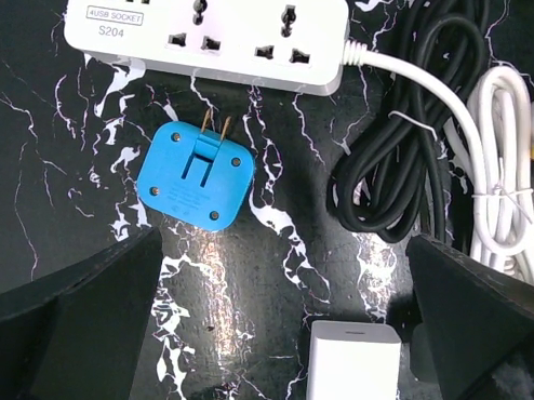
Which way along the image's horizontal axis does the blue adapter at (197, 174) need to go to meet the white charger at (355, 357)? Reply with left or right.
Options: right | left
right
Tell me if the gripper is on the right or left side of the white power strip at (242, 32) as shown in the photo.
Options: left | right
right
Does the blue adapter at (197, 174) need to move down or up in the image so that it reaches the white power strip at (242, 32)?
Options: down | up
up
